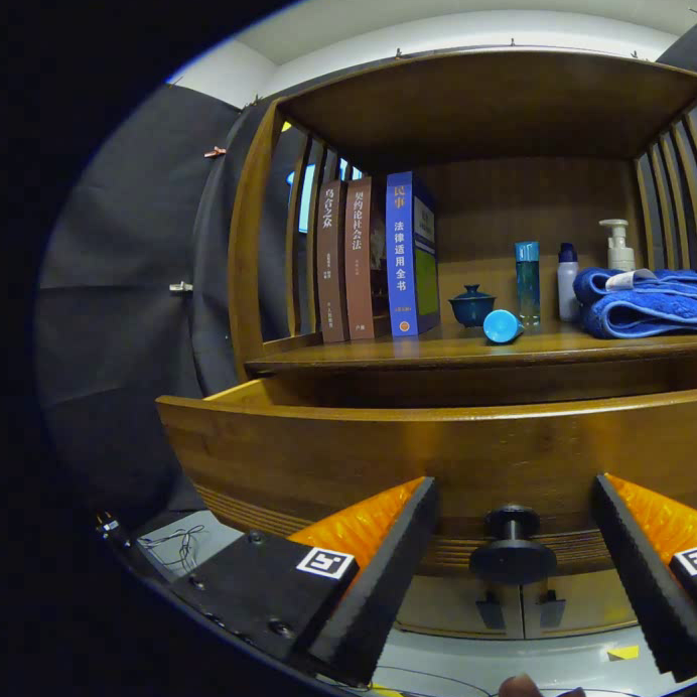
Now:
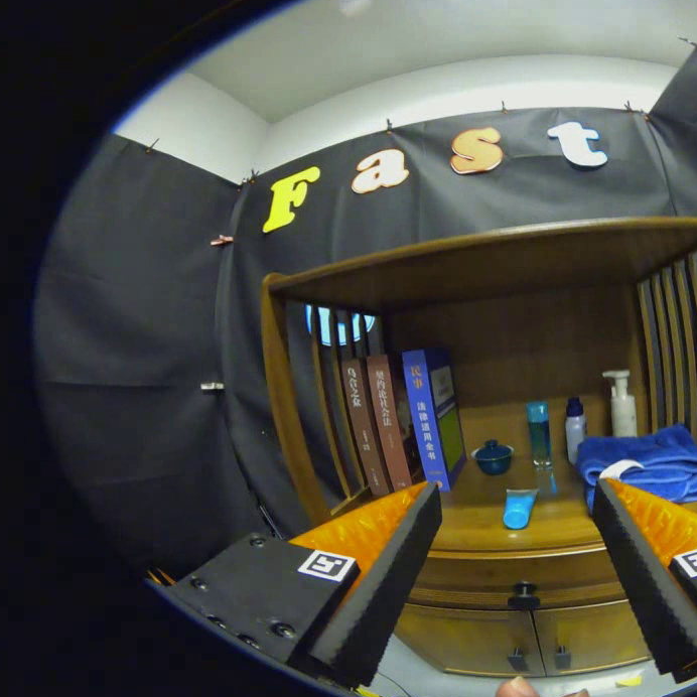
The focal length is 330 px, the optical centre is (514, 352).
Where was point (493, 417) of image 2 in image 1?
[475, 271]
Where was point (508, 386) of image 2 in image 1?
[494, 241]
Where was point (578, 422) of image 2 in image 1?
[572, 268]
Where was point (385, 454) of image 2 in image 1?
[347, 286]
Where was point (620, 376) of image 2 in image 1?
[618, 224]
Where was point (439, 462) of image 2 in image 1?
[409, 299]
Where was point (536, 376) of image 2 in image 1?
[525, 233]
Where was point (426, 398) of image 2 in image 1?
[406, 219]
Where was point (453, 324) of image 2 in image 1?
[442, 181]
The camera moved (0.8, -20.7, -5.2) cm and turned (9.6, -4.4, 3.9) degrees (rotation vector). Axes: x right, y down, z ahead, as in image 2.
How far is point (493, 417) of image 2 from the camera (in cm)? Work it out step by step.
Match in image 1: (475, 271)
Lens distortion: too large to triangulate
Depth by eye ~ 65.2 cm
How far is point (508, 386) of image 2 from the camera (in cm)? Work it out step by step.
Match in image 1: (494, 241)
Lens distortion: too large to triangulate
Depth by eye ~ 65.1 cm
